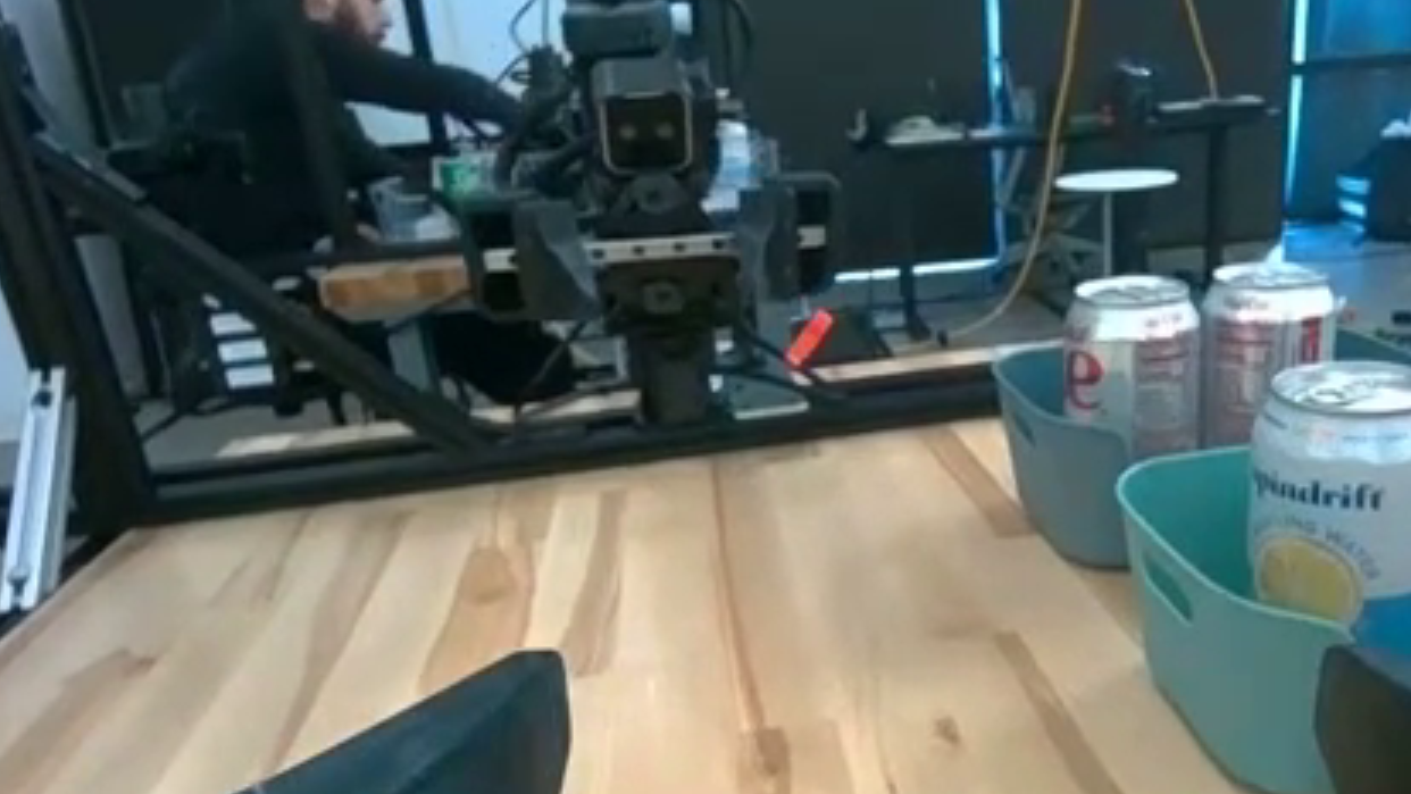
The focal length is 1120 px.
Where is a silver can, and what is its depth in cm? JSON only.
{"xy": [1133, 318], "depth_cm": 52.1}
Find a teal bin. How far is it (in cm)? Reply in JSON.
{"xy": [1232, 649], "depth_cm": 34.8}
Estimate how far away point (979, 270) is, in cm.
408.5
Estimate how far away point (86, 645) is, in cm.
55.0
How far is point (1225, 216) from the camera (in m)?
4.138
